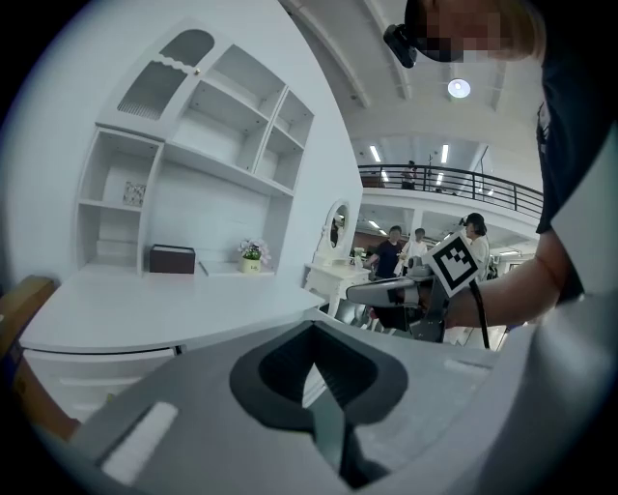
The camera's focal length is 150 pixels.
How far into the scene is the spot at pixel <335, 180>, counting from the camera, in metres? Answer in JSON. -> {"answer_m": 1.574}
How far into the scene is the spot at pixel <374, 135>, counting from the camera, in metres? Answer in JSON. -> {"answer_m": 3.806}
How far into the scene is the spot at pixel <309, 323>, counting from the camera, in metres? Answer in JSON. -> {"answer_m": 0.101}
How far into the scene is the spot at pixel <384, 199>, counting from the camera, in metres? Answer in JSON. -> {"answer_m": 3.610}
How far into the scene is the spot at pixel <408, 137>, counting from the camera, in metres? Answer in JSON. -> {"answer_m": 3.606}
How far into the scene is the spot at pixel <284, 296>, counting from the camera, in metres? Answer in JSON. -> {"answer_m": 0.623}
